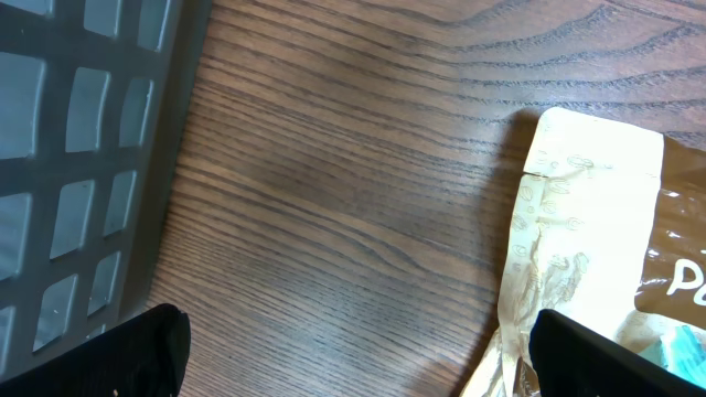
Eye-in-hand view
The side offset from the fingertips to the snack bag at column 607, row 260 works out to 87 millimetres right.
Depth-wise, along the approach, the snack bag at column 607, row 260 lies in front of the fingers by 29 millimetres.
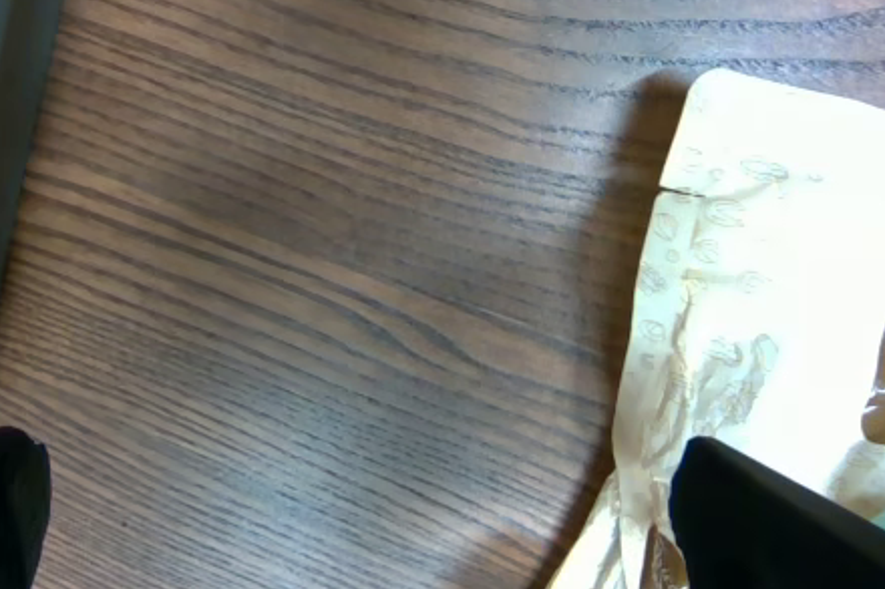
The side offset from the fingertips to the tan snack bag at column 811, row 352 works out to 88 millimetres right.
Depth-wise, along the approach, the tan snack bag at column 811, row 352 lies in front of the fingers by 29 millimetres.
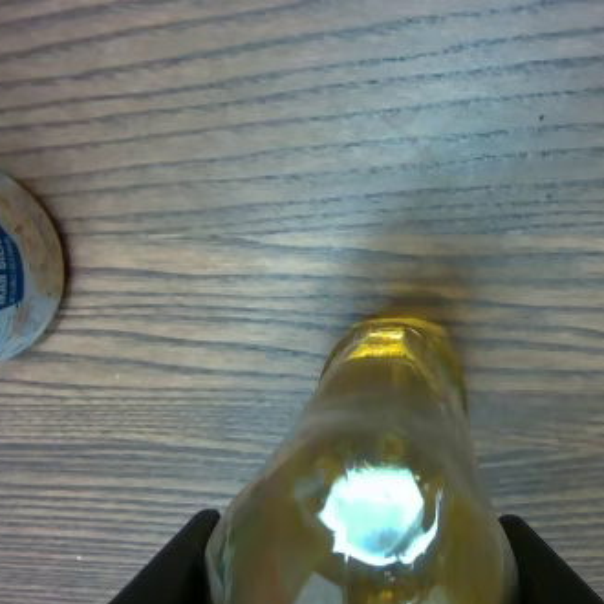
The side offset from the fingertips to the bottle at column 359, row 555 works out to 2 millimetres left.
